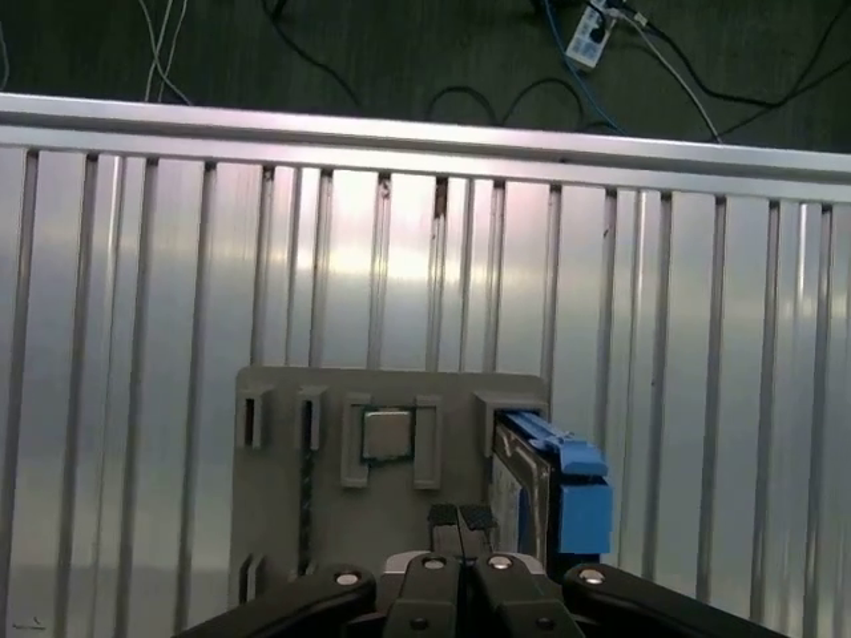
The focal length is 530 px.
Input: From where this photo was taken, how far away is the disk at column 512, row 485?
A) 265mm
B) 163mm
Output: A) 265mm
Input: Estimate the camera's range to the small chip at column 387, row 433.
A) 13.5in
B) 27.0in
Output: A) 13.5in
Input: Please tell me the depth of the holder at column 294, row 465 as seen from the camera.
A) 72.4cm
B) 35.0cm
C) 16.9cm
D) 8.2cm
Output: B) 35.0cm
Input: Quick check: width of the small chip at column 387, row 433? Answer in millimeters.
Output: 30mm
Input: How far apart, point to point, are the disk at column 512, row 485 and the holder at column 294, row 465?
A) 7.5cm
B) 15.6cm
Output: B) 15.6cm
